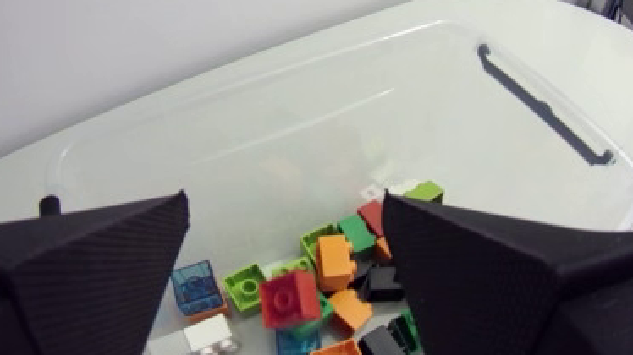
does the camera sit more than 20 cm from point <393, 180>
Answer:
yes
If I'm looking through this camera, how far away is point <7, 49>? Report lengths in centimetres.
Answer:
30.5 cm
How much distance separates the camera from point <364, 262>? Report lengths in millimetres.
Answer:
300 mm
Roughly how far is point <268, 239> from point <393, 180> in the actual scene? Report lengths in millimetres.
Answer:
117 mm
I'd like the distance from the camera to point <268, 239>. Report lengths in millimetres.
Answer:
302 mm
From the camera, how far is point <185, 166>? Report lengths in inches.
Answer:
8.4 in
